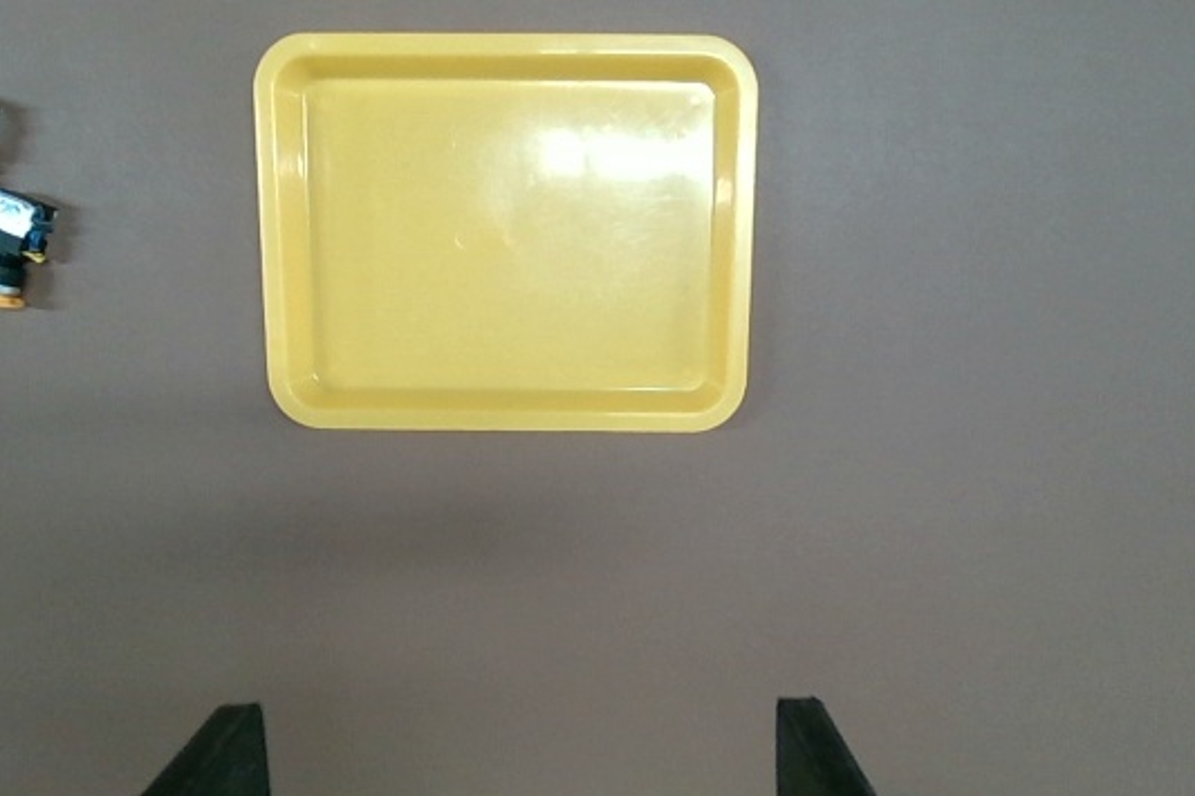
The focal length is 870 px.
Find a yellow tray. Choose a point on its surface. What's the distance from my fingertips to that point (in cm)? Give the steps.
Where the fingertips would meet: at (522, 714), depth ≈ 16.4 cm
Yellow tray: at (507, 220), depth ≈ 60.9 cm
Forward = object depth − fingertip depth = 60.9 − 16.4 = 44.5 cm
Right of the fingertips ≈ -3.9 cm
Down from the fingertips ≈ -18.4 cm
Distance = √(forward² + right² + down²) = √(44.5² + (-3.9)² + (-18.4)²) = 48.3 cm
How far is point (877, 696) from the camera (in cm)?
66.7
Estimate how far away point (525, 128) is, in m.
0.597
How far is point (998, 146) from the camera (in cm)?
59.4
